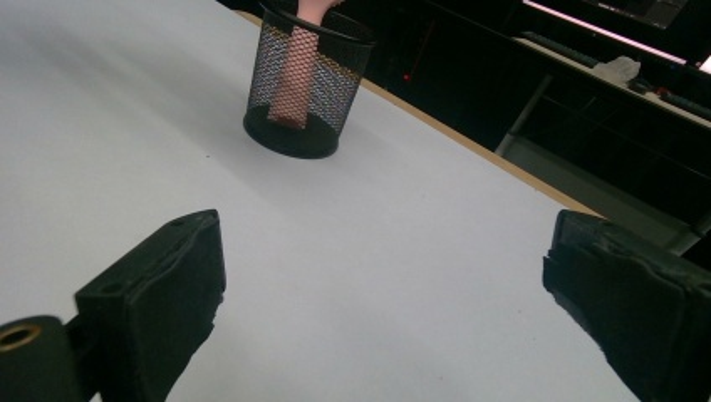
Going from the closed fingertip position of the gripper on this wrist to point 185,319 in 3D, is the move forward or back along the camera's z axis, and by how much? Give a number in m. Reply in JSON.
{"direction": "back", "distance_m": 0.042}

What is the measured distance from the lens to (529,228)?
325 mm

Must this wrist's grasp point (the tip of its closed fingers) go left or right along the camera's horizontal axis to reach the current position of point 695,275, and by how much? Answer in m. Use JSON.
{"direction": "right", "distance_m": 0.046}

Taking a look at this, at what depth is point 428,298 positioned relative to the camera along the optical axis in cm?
21.1

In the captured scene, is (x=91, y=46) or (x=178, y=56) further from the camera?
(x=178, y=56)

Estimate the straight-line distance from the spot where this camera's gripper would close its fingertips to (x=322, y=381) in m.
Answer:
0.083

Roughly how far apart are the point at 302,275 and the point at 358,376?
0.059m

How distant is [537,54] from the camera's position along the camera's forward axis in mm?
1010

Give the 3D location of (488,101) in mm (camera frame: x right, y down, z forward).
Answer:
(602, -448, 1634)

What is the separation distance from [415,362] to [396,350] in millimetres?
10

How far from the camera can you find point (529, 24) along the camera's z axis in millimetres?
1426

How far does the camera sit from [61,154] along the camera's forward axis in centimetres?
20.7

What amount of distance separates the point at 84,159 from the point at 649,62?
1666 mm

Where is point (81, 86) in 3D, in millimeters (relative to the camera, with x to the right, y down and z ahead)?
(-203, -85, 268)

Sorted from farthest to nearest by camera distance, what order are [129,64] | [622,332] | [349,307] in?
[129,64] > [349,307] > [622,332]

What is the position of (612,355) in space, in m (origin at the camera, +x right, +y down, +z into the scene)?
(0.049, 0.029, 0.068)

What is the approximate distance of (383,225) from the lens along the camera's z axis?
25.5 cm

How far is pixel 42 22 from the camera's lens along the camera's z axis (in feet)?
1.082

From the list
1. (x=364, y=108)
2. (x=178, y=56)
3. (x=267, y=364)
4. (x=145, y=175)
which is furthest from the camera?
(x=364, y=108)

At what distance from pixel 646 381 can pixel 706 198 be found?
1.794m

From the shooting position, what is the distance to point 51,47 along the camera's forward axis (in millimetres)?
300

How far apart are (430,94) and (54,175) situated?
5.860ft

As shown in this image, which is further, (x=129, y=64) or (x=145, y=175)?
(x=129, y=64)

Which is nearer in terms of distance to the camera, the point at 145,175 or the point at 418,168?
the point at 145,175

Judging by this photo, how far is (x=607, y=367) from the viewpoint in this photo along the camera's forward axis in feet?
0.701

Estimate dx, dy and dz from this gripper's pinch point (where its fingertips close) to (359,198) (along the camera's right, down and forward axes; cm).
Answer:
(-0.5, -0.8, 15.9)

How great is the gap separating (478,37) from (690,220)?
1119 millimetres
